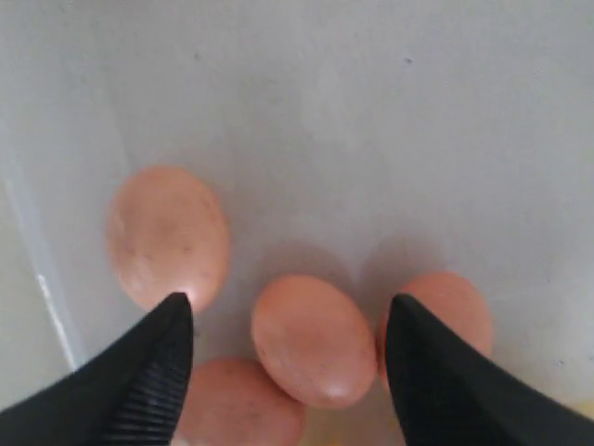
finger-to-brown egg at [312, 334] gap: 48 mm
